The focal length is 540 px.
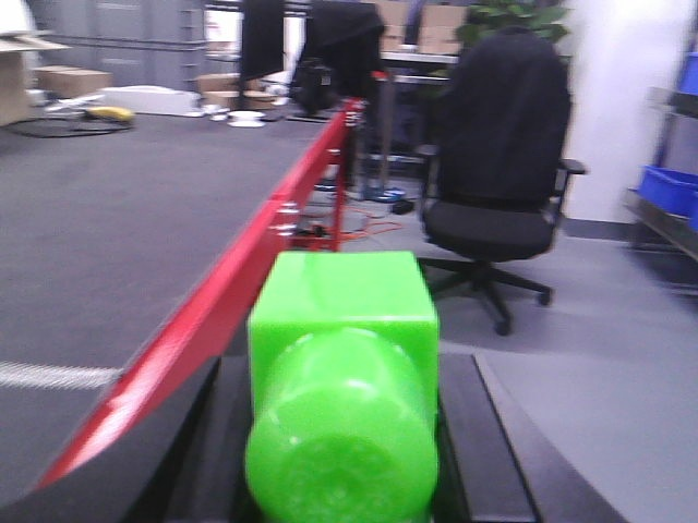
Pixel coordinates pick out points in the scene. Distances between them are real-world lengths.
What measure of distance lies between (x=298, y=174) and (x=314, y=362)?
1230mm

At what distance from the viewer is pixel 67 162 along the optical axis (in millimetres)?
1313

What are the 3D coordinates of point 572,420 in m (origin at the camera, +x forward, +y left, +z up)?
(1.662, -0.721, -0.559)

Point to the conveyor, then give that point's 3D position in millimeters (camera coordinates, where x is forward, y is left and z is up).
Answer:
(119, 217), at (975, 392, 37)

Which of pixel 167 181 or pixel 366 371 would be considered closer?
pixel 366 371

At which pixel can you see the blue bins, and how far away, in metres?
(668, 189), 2.467 metres

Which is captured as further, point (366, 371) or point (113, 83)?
point (113, 83)

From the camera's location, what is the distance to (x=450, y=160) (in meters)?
2.32

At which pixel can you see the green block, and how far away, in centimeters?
(343,316), 9.3 centimeters

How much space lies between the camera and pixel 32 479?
376 millimetres

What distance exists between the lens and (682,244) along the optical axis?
90.71 inches

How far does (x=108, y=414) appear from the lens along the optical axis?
432mm

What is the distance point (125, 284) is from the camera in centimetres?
73.6

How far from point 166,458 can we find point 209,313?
25.84 inches

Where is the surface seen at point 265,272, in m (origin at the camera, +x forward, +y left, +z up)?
(0.927, 0.123, -0.061)

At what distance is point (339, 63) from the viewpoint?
8.246 ft

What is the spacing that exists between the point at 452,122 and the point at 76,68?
1560 millimetres

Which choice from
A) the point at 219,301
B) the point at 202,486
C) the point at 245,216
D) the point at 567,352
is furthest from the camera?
the point at 567,352

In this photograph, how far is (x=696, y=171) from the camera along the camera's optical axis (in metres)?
2.81

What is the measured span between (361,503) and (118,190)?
115.6 cm
